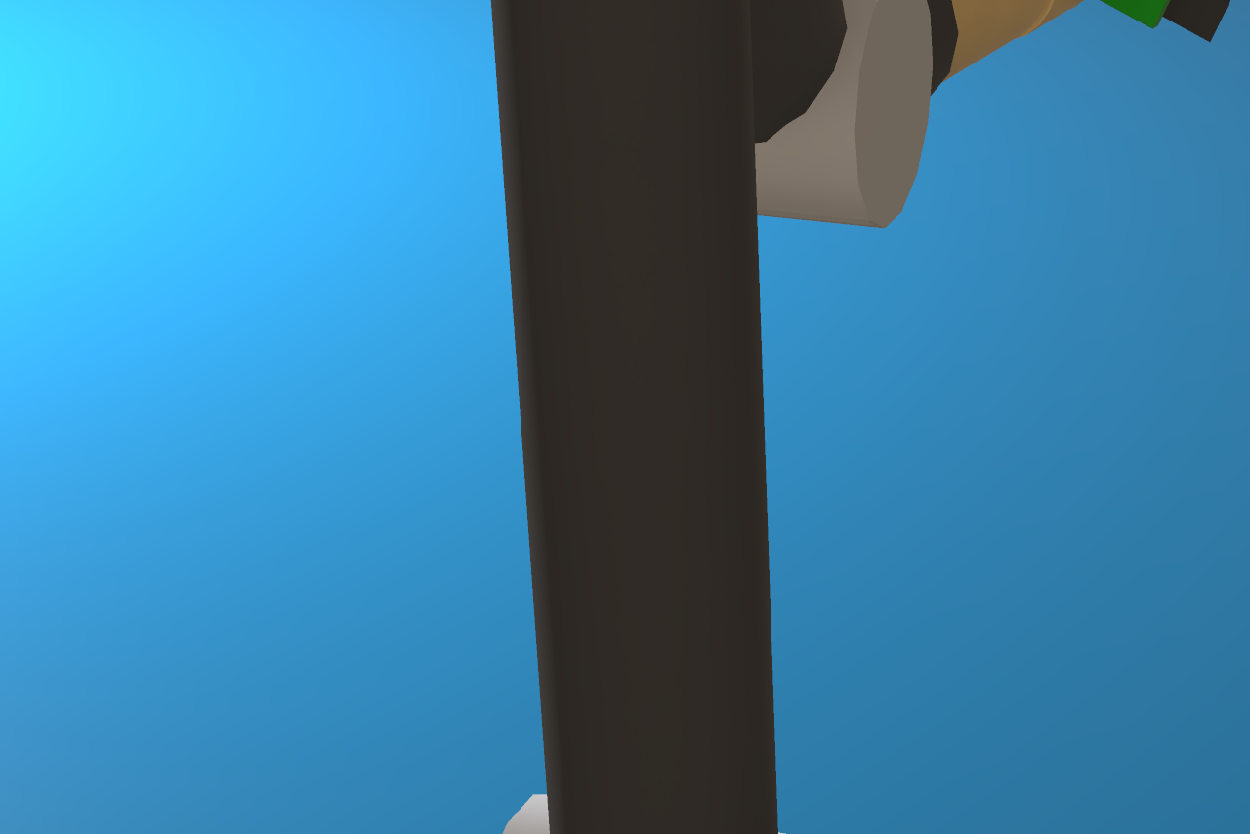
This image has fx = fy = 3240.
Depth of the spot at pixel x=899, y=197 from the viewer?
84.2 centimeters

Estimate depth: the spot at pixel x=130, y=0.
216.7 centimeters

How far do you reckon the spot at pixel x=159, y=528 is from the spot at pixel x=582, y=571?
64.8 centimeters

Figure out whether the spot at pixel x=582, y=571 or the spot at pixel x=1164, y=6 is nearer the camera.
the spot at pixel x=582, y=571

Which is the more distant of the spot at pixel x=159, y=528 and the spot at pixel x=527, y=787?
the spot at pixel x=159, y=528

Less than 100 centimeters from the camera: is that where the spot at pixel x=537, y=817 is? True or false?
true

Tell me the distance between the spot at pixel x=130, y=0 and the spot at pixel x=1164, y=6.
128.4 centimeters

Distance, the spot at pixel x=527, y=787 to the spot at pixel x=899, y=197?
31.3 centimeters

